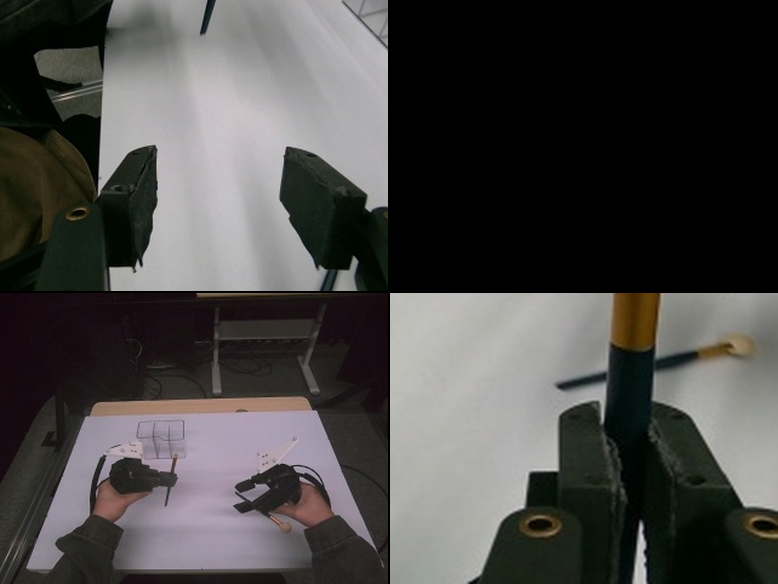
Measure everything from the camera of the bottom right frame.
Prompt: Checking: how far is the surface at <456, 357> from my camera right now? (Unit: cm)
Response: About 30.0 cm

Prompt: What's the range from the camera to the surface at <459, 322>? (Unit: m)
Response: About 0.320 m

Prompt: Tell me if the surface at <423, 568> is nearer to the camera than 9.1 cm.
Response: No

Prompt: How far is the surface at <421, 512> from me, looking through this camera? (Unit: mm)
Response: About 233 mm

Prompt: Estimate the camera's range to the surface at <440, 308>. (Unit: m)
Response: About 0.324 m

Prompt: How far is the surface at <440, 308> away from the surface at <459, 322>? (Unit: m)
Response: About 0.017 m

